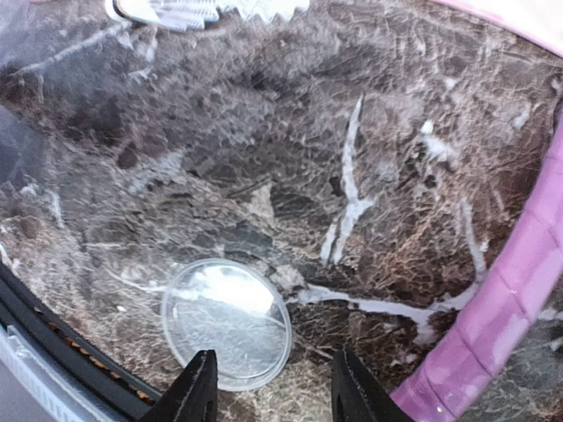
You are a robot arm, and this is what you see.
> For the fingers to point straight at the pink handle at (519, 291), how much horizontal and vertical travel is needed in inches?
Right by 3.4 inches, up by 1.1 inches
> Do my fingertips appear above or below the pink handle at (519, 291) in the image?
Below
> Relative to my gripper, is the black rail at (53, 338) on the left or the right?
Left
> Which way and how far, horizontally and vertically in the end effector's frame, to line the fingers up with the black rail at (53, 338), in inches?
Left by 6.9 inches, down by 3.2 inches
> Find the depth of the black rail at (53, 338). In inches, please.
7.1 inches
